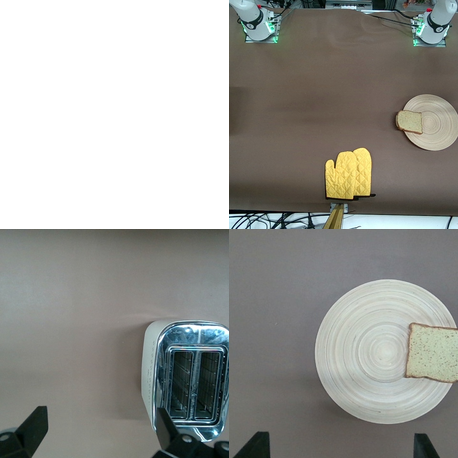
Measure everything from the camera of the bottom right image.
**Left or right of the claw is the round light-wood plate at 369,355?**
Right, I think.

**how far ahead of the gripper tips is the round light-wood plate at 369,355 along its axis**
Still 14.5 in.

**Estimate the vertical offset, in the end effector's frame, from the end-effector axis to the round light-wood plate at 369,355.**
0.3 in up relative to the gripper axis.

